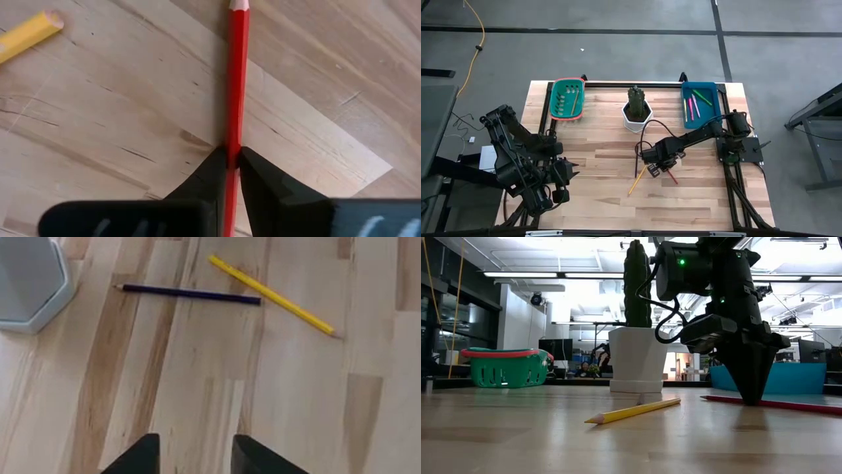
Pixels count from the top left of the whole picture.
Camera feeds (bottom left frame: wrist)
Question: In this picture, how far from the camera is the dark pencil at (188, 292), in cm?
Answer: approx. 45.3 centimetres

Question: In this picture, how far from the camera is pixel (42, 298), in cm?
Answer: approx. 44.1 centimetres

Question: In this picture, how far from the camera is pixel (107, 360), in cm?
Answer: approx. 43.7 centimetres

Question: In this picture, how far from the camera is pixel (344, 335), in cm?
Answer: approx. 41.1 centimetres

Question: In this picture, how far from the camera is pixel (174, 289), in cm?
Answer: approx. 46.1 centimetres

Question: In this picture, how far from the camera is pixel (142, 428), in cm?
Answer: approx. 40.2 centimetres

